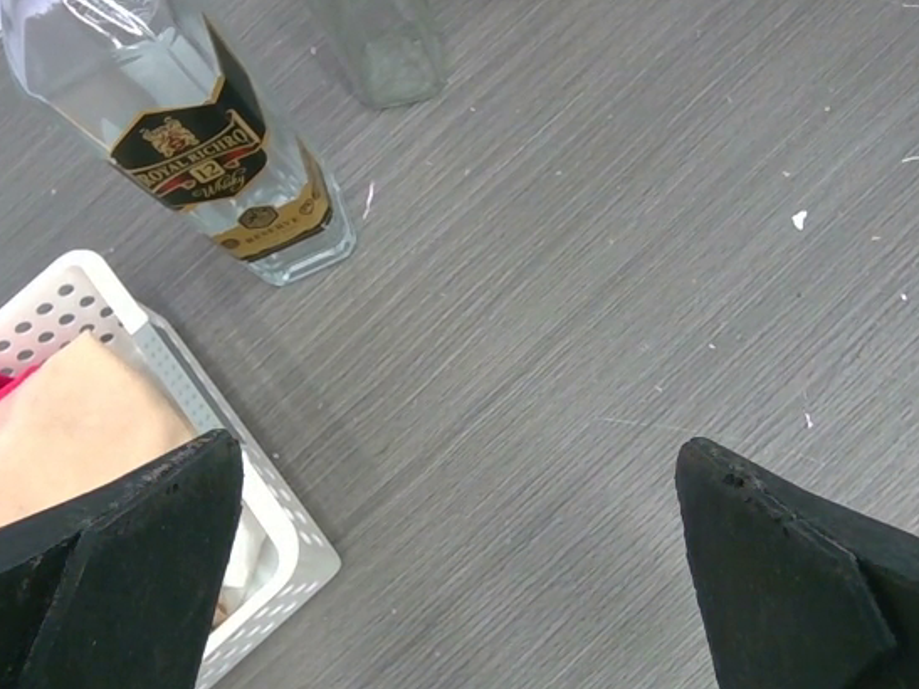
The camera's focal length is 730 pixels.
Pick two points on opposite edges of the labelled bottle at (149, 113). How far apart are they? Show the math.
Actual size ≈ 6.5 cm
Opposite edges: (100, 152), (229, 50)
Apparent size = √((229 − 100)² + (152 − 50)²) = 164 px
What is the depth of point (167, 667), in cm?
11.2
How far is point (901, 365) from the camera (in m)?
0.35
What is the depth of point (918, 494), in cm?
33.0
